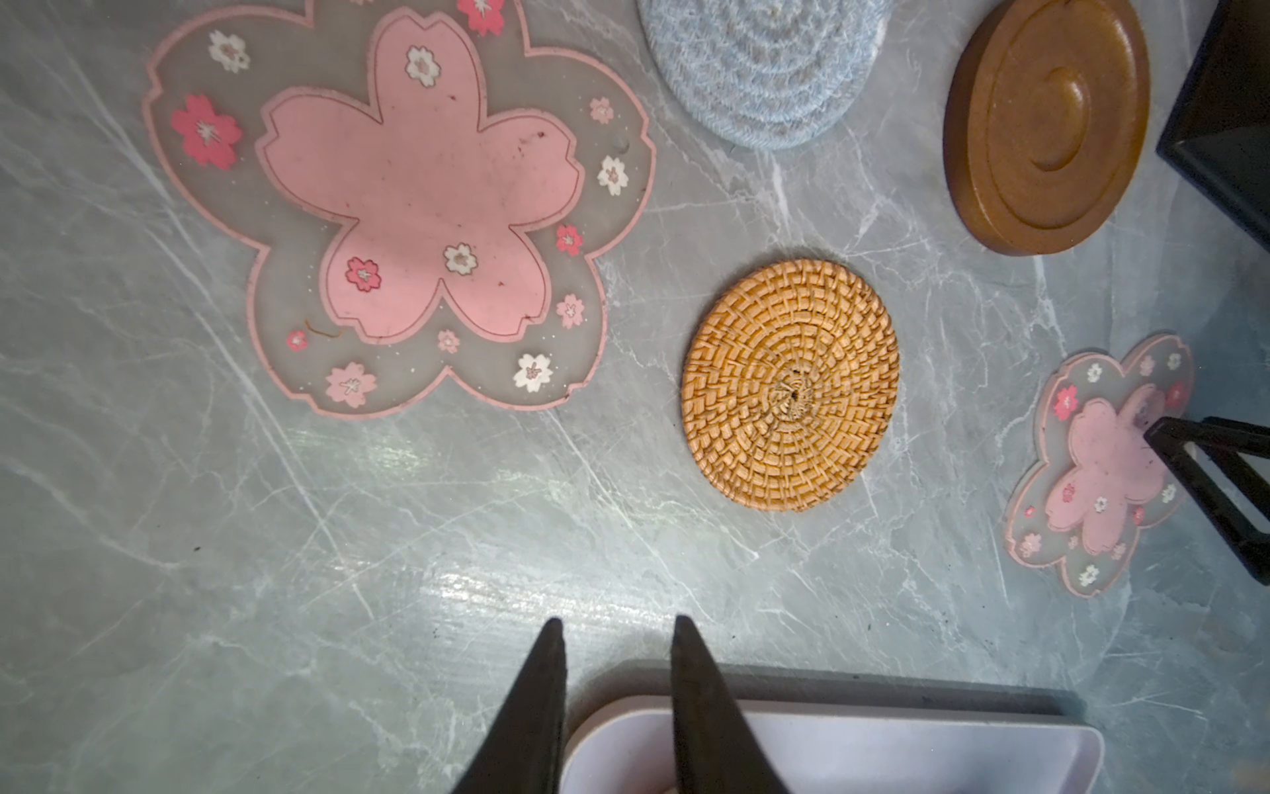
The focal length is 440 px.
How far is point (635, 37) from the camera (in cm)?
16.0
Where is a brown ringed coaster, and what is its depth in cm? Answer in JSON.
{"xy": [1052, 81], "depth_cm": 19.9}
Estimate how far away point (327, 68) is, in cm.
13.9
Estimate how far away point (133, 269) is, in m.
0.137
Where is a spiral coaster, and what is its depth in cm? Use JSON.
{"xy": [764, 67], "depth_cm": 16.7}
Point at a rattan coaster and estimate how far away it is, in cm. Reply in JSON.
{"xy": [791, 370], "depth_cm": 19.5}
